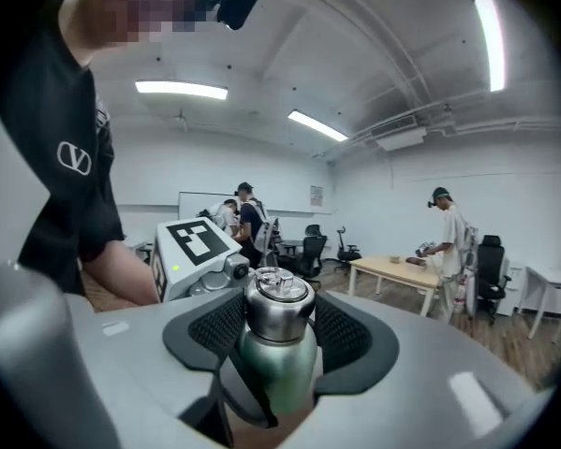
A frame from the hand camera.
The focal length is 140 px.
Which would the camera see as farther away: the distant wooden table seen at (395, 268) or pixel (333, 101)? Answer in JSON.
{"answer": "pixel (333, 101)"}

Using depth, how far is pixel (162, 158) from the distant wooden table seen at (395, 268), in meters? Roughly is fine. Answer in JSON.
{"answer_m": 4.3}

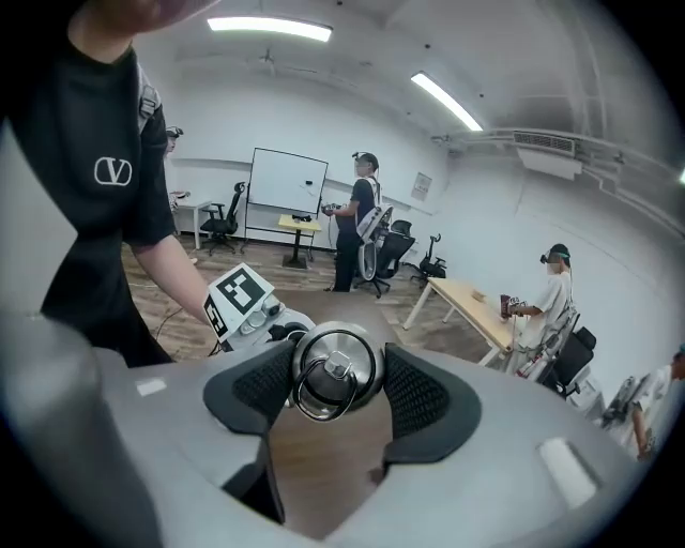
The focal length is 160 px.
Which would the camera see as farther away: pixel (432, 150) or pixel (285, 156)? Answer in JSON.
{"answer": "pixel (432, 150)"}

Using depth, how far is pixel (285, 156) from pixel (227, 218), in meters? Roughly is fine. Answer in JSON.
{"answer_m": 1.5}

